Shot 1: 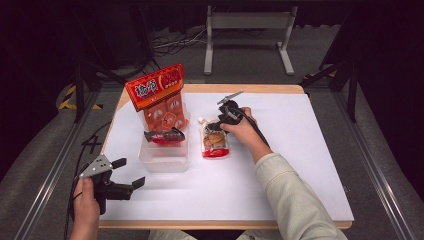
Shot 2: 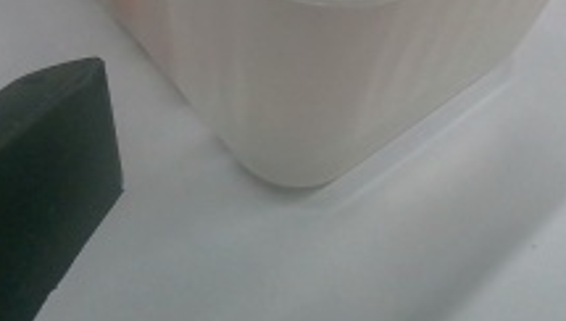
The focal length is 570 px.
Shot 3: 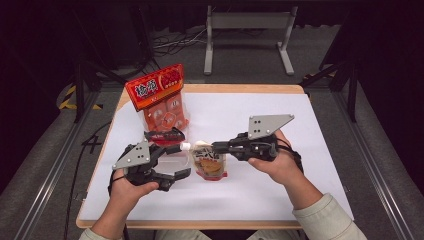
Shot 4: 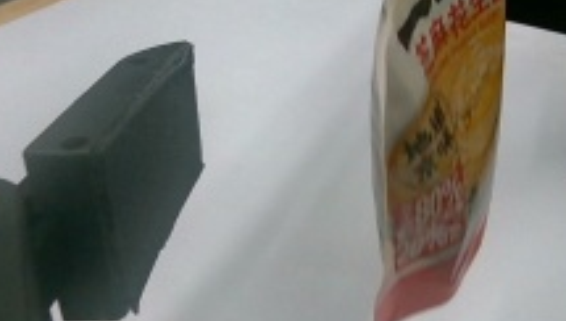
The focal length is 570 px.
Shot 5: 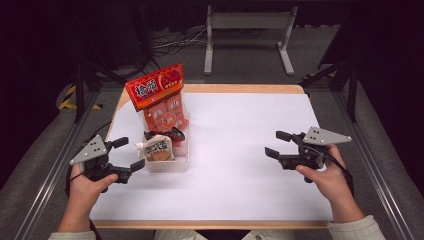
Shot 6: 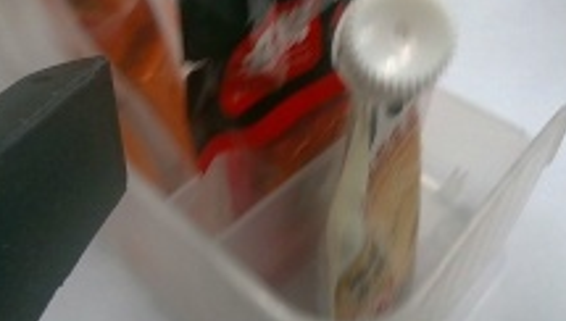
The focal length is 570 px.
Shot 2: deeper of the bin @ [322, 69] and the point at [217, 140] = The point at [217, 140]
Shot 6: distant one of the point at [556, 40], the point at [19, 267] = The point at [556, 40]
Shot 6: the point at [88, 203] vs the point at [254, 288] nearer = The point at [88, 203]
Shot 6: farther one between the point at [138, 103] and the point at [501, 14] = The point at [501, 14]
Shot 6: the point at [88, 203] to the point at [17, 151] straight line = 1.8 cm
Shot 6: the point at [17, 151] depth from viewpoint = 7.2 cm
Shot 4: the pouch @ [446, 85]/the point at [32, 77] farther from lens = The point at [32, 77]
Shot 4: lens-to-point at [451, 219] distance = 14.6 cm
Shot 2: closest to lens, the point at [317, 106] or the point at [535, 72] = The point at [317, 106]
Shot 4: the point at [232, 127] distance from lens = 39.6 cm
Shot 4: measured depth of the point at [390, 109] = 11.6 cm
